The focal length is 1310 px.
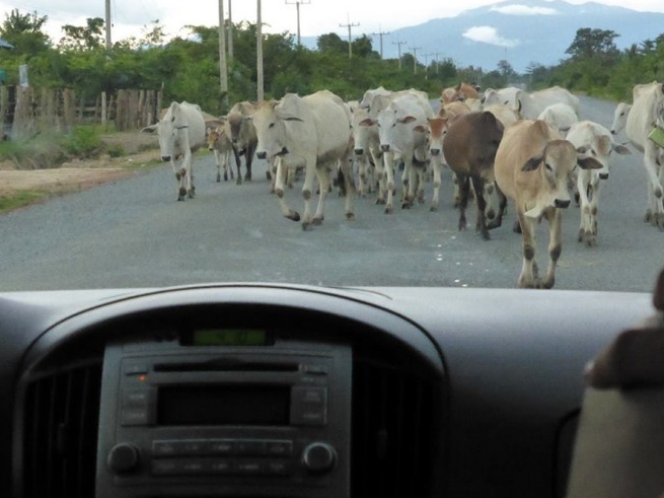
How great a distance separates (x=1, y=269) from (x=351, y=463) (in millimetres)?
7307

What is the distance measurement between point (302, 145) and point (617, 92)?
45.7 m

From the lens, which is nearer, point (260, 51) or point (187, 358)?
point (187, 358)

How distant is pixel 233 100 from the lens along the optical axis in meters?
51.2

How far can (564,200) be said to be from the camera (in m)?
11.4

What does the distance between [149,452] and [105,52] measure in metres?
50.0

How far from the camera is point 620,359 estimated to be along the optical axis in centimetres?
146

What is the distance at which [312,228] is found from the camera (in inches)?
582

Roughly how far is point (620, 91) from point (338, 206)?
44.0 m

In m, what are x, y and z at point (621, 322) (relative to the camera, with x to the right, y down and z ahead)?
(0.70, 0.18, 3.16)

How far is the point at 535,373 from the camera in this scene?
2945mm

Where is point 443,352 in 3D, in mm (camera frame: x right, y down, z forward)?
(257, 238, 3024)

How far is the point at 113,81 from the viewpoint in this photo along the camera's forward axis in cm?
4713

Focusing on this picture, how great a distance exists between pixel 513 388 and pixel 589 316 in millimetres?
374

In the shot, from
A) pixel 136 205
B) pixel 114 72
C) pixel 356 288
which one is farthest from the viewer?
pixel 114 72

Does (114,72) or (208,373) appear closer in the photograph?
(208,373)

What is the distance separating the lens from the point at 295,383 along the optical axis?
9.55ft

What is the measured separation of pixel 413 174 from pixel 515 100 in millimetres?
5764

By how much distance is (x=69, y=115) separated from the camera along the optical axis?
4138 centimetres

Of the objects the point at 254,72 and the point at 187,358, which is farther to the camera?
the point at 254,72

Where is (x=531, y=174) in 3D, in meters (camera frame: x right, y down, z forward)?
(1.85, -0.68, 12.14)

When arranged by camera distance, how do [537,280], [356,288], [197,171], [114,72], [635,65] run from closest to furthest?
[356,288] → [537,280] → [197,171] → [114,72] → [635,65]

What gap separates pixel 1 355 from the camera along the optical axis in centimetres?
310
